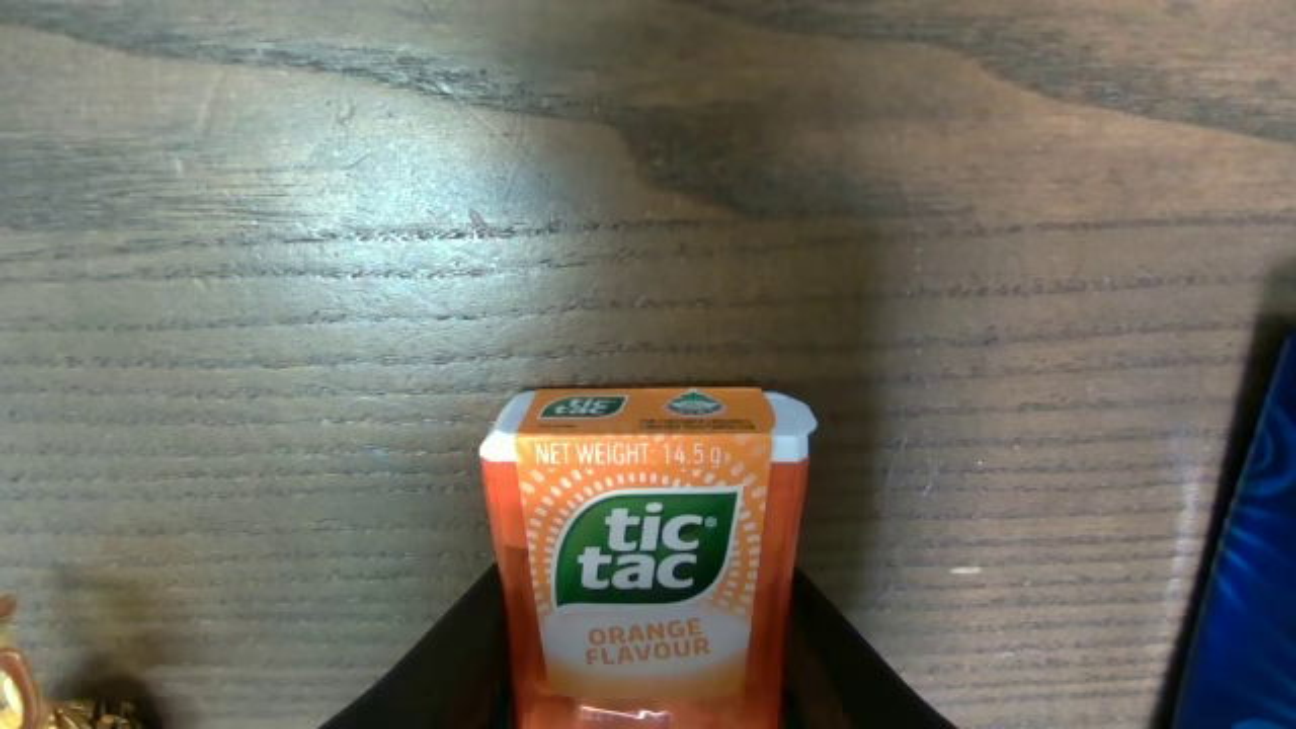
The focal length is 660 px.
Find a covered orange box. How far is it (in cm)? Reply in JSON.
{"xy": [644, 478], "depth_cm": 7.3}
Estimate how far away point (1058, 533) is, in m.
0.099
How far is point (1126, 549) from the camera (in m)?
0.101
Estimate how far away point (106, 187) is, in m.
0.078
